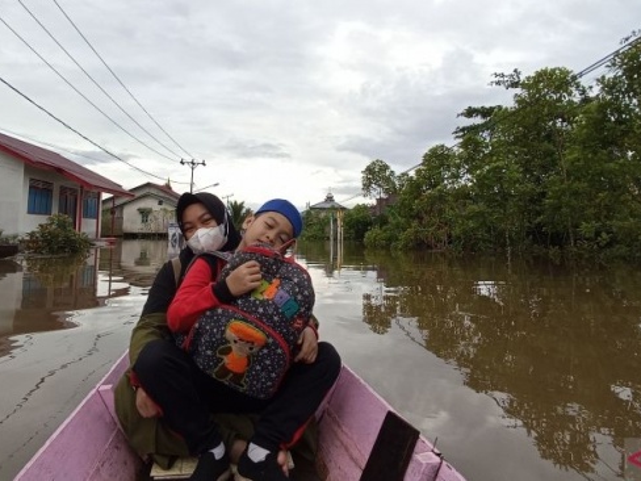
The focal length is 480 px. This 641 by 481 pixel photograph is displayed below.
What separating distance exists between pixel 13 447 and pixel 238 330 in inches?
67.5

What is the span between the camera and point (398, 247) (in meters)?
27.6

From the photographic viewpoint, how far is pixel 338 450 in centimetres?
216

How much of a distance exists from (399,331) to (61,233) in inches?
512

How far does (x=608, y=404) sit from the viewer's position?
3.66 m

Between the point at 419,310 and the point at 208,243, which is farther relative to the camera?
the point at 419,310

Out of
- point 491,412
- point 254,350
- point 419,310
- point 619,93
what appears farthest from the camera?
point 619,93

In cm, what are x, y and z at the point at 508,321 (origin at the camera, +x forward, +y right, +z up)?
(660, 251, -108)

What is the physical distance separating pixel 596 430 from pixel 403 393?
1.28 m

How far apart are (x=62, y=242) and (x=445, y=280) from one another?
39.0ft

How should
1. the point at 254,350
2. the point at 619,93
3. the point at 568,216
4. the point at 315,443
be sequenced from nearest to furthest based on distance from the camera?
1. the point at 254,350
2. the point at 315,443
3. the point at 619,93
4. the point at 568,216

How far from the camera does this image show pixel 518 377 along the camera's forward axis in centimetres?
427

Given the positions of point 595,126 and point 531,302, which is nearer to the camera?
point 531,302

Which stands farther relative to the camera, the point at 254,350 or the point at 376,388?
the point at 376,388

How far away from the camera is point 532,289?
9842 mm

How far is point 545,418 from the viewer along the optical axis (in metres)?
3.39

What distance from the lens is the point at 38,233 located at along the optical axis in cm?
1485

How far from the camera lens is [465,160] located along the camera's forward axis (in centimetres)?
2096

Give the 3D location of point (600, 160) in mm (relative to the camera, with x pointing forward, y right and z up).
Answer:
(14546, 8142, 2313)

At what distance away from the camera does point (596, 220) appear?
16612mm

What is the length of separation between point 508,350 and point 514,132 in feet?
49.6

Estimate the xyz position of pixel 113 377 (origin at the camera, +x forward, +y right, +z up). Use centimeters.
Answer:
(251, -110, -73)

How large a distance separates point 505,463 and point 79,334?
14.3ft
